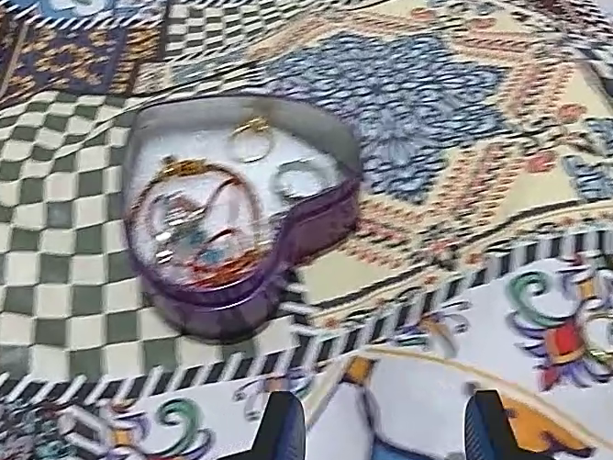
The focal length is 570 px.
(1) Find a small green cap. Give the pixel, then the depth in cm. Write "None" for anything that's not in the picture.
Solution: None
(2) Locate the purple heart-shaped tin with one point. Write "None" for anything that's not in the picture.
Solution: x=239, y=308
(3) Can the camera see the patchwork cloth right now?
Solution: yes
